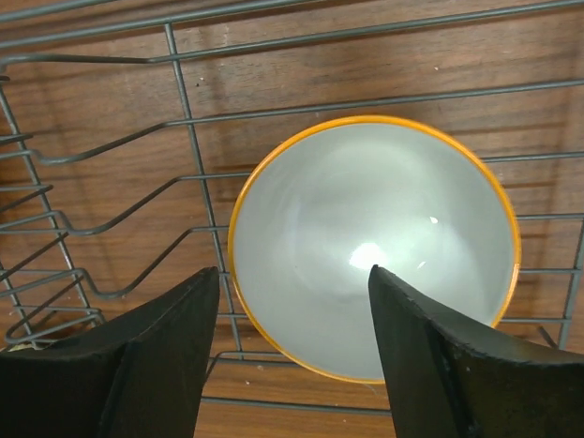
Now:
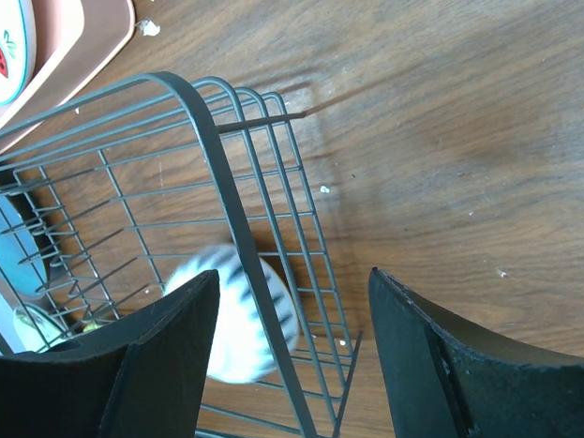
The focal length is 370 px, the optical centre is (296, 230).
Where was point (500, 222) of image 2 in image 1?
out of view
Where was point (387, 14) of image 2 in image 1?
out of view
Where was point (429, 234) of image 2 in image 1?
out of view
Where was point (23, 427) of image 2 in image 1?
on the gripper
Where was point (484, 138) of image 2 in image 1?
out of view
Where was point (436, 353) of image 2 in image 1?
on the gripper
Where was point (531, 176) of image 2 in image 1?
out of view
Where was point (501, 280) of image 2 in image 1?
out of view
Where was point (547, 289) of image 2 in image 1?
out of view
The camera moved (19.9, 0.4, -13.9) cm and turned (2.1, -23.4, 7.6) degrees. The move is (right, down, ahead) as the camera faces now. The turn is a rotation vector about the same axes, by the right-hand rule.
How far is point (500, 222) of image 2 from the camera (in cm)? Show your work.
Match in image 1: out of view, so can't triangulate
Depth ≈ 21.0 cm
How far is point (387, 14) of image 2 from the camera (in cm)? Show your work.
Match in image 1: out of view, so can't triangulate
Depth ≈ 19.0 cm
